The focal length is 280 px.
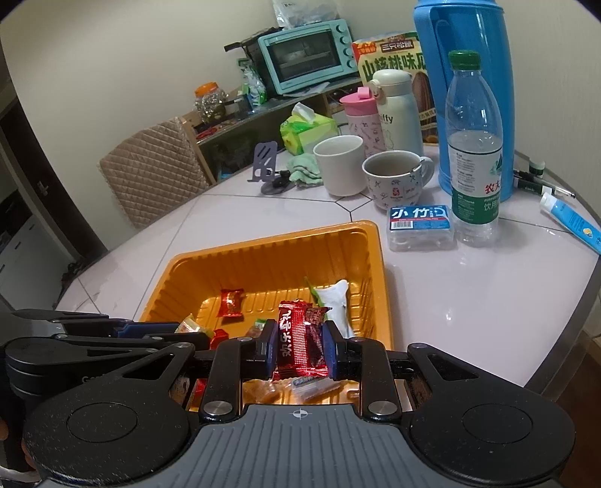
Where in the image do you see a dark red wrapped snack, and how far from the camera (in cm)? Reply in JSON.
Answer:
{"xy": [301, 338], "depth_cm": 13.8}

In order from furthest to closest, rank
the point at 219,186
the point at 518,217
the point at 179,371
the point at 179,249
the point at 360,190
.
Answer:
the point at 219,186
the point at 179,249
the point at 360,190
the point at 518,217
the point at 179,371

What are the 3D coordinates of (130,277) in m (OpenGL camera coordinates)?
(-0.352, -0.038, -0.509)

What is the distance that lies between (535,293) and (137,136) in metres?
1.384

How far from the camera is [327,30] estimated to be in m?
0.980

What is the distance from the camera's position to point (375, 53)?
44.1 centimetres

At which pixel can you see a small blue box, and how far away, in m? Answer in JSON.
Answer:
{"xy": [419, 222], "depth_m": 0.326}

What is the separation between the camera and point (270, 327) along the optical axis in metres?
0.121

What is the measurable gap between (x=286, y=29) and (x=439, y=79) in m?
1.241

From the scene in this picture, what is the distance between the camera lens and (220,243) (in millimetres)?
487

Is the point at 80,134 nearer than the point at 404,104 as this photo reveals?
No

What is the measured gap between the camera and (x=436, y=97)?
10.97 inches

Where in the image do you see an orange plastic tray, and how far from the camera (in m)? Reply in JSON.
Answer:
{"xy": [271, 255], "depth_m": 0.331}

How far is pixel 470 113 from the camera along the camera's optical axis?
8.33 inches

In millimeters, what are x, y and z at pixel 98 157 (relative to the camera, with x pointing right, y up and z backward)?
(-1048, 530, -1117)

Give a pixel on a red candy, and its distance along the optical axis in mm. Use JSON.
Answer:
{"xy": [231, 300], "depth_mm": 345}

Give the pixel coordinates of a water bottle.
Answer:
[473,150]

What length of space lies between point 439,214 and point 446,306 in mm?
122

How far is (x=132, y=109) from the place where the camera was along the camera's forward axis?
107.6cm

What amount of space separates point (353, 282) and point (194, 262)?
0.209 m

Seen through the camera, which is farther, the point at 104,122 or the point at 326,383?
the point at 104,122

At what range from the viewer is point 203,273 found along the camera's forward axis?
36.4 cm
